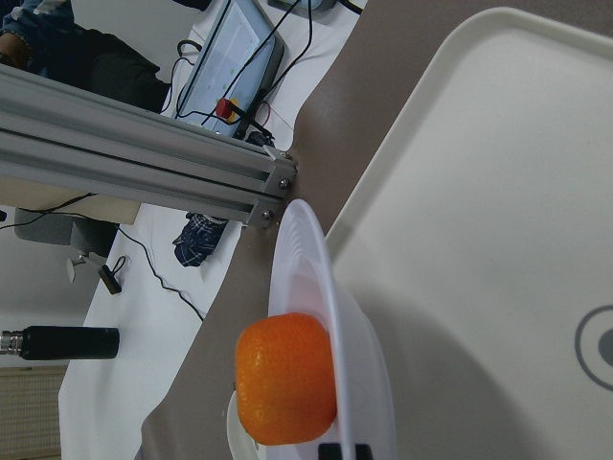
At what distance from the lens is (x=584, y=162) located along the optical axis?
0.206 m

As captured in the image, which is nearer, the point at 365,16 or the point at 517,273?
the point at 517,273

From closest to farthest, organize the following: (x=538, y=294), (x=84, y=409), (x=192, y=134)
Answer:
1. (x=538, y=294)
2. (x=192, y=134)
3. (x=84, y=409)

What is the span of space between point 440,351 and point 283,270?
0.109 m

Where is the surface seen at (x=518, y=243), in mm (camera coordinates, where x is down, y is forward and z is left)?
(8, 225, -107)

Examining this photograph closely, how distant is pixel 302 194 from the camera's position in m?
0.374

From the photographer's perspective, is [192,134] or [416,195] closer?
[416,195]

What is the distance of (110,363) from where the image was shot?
105.4 centimetres

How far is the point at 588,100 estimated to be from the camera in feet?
0.687

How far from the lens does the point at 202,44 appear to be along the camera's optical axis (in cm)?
89.6

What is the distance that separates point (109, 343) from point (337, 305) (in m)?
0.999

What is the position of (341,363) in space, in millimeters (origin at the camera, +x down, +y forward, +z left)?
(45, 148, -11)

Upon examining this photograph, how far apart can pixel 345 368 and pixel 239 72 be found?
0.612 m

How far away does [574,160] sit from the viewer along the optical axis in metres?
0.210

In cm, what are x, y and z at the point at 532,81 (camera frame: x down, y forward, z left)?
(-7.7, 23.2, -11.8)

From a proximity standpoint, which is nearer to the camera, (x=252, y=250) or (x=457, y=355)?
(x=457, y=355)

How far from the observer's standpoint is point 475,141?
0.829ft

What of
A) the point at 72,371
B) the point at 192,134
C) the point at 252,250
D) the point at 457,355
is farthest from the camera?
the point at 72,371

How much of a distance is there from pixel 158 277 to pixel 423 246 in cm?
73.8

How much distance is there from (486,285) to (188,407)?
0.364 m

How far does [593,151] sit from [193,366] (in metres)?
0.418

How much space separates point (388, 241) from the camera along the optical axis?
0.292m

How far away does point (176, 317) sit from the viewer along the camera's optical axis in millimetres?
800
